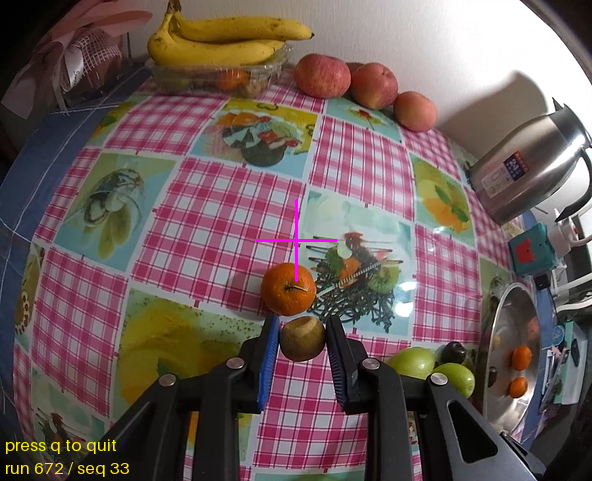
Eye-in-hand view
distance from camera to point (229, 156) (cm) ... 19.1
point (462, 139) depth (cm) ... 31.9
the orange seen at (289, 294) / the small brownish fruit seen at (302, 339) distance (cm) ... 3.4
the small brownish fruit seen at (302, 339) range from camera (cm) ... 11.5
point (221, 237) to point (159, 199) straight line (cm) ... 7.0
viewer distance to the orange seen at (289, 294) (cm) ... 14.0
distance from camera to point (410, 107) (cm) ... 24.9
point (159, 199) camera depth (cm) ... 16.5
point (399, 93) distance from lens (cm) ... 25.9
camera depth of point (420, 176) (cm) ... 24.7
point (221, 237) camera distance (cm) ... 16.9
